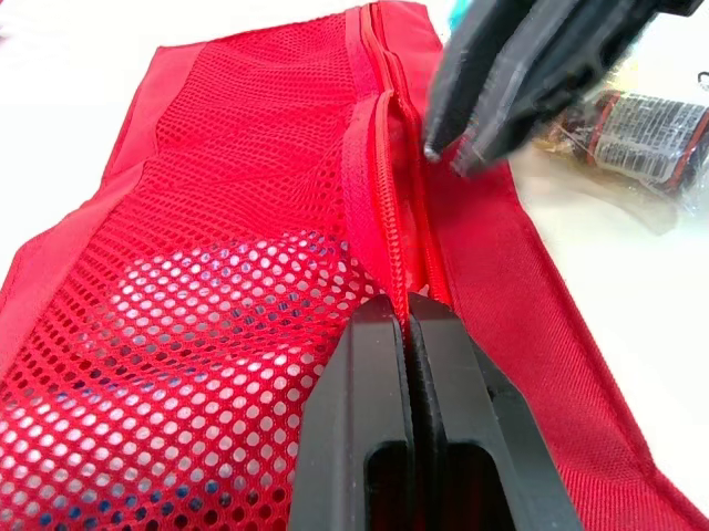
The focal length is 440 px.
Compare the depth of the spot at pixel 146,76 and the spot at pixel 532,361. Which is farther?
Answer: Out of the spot at pixel 146,76 and the spot at pixel 532,361, the one further from the camera is the spot at pixel 146,76.
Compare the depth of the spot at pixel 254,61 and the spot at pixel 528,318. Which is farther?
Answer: Out of the spot at pixel 254,61 and the spot at pixel 528,318, the one further from the camera is the spot at pixel 254,61.
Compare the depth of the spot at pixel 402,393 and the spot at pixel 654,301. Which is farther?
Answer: Out of the spot at pixel 402,393 and the spot at pixel 654,301, the one further from the camera is the spot at pixel 654,301.
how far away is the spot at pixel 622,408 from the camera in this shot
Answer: Relative to the camera, the spot at pixel 622,408 sits at a depth of 4.0 in.
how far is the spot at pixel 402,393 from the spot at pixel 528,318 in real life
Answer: The spot at pixel 528,318 and the spot at pixel 402,393 are 2.6 in apart.
